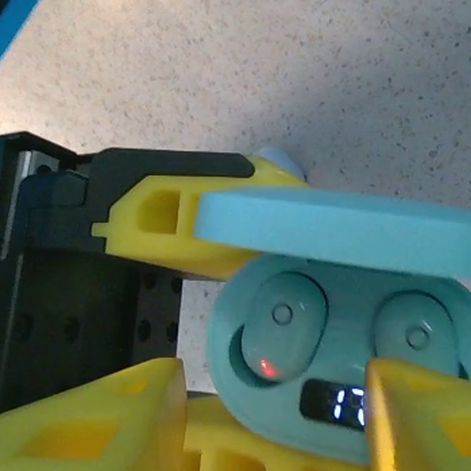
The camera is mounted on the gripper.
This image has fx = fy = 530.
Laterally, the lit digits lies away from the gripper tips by 1.3 cm right.
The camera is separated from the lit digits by 10.1 cm.
